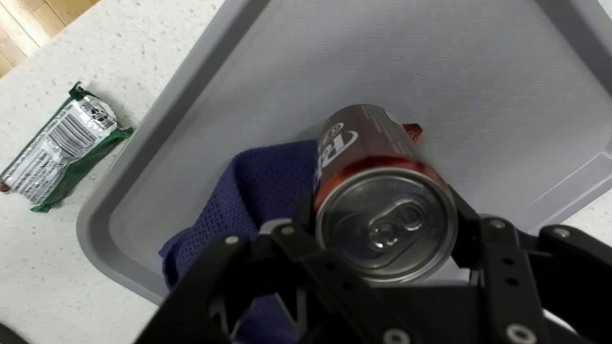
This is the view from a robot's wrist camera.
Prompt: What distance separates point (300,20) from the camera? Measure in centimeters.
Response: 23.8 cm.

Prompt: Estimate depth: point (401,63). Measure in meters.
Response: 0.250 m.

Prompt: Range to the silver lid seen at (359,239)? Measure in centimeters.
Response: 14.4 cm.

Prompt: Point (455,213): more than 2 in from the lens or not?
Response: Yes.

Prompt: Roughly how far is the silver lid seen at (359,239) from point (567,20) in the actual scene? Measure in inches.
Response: 8.4 in.

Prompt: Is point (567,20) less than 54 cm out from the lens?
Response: Yes.

